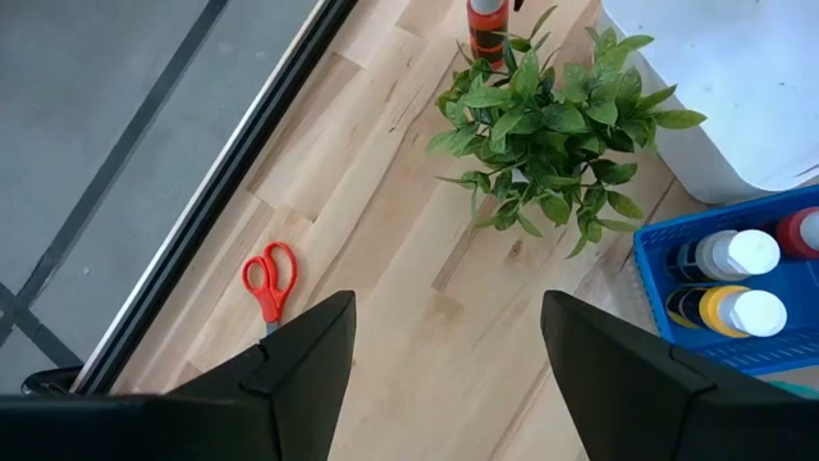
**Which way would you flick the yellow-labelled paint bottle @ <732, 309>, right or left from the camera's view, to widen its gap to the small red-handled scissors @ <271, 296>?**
right

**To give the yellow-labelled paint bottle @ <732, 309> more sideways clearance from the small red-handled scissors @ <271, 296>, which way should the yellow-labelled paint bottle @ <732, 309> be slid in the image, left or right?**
right

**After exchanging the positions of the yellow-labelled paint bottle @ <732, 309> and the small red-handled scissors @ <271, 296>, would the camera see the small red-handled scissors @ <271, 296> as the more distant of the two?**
no

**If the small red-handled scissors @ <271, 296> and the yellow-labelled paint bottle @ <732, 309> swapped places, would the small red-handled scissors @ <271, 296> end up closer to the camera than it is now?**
yes

